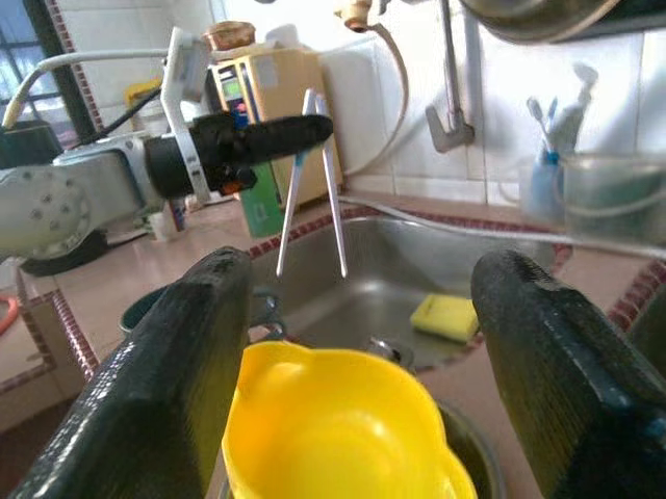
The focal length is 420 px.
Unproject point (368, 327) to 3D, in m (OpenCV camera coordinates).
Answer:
(0.060, 0.140, 0.692)

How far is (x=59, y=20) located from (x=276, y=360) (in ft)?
4.041

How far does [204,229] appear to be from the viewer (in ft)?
2.751

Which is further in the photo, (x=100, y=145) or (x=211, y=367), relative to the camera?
(x=100, y=145)

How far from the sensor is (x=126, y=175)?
28.0 centimetres

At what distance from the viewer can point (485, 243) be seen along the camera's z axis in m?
0.573

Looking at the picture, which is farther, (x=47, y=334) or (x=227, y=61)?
(x=227, y=61)

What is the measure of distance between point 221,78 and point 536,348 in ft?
2.710

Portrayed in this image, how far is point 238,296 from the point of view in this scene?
0.088m

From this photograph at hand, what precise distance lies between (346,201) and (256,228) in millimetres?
191

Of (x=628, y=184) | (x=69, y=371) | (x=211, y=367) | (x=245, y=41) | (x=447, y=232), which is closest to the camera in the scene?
(x=211, y=367)

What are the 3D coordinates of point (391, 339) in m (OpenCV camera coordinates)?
(0.091, 0.148, 0.646)

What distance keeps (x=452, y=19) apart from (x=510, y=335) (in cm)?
61.2

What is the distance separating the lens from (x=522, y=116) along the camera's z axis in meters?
0.568

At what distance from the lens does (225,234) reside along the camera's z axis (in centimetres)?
78.0

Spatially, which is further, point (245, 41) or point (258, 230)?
point (245, 41)

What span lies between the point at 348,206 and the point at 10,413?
0.644m

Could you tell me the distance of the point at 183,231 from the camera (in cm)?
82.7

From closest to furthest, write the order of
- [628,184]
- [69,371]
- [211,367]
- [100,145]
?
[211,367], [100,145], [628,184], [69,371]

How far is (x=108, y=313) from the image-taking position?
1.818ft

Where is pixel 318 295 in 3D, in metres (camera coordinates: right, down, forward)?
(-0.025, 0.093, 0.747)

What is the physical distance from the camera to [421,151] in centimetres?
71.6

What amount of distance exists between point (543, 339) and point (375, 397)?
0.641 ft
